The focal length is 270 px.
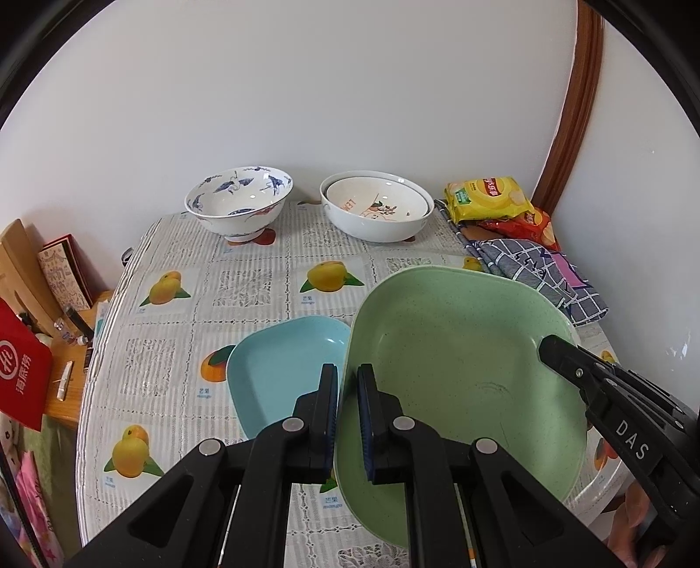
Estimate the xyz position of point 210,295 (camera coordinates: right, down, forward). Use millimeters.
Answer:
(-186, -12, 338)

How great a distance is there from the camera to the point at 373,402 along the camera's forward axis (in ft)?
0.291

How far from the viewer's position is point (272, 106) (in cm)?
37.1

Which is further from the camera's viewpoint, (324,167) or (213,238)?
(324,167)

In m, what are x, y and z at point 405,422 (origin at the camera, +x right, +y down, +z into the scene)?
(0.019, 0.037, 0.077)

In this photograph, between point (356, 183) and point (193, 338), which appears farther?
point (356, 183)

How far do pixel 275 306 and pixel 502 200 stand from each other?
18.21 inches

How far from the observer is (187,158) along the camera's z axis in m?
0.398

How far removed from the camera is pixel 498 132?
0.455 metres

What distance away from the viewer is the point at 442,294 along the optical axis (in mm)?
150

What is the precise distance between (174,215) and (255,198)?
191mm

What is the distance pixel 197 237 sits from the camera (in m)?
0.418

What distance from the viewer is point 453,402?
0.433ft

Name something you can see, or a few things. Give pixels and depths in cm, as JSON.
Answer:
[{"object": "green plate", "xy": [460, 363], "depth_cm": 14.2}, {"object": "tabletop", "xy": [245, 284], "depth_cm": 35.6}, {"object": "blue plate", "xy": [285, 372], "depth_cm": 27.4}]

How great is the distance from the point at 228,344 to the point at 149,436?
0.149 metres

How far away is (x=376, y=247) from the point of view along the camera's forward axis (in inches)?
17.06

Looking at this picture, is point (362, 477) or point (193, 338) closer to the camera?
point (362, 477)

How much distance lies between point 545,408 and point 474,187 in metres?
0.488
